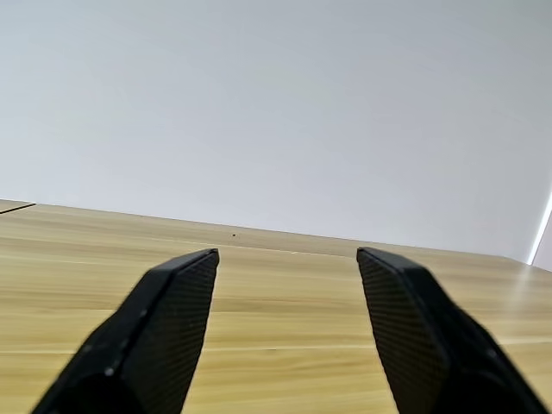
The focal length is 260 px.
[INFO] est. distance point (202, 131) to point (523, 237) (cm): 102.4
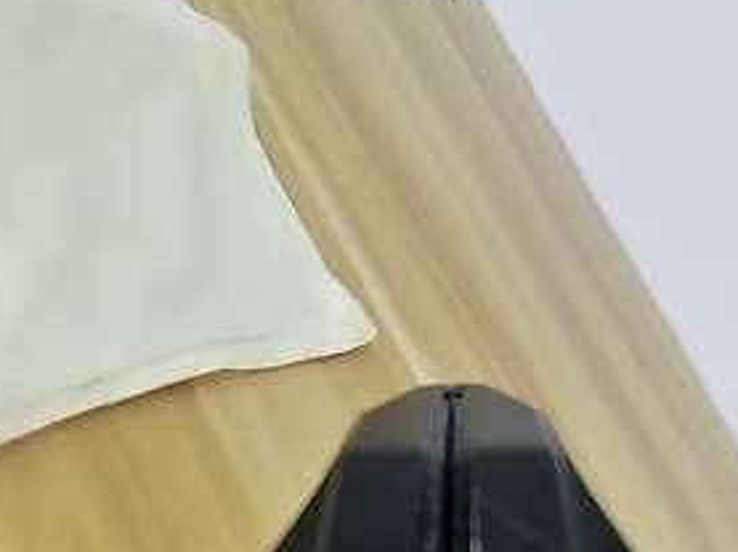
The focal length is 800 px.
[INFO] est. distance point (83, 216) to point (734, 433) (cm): 46.7
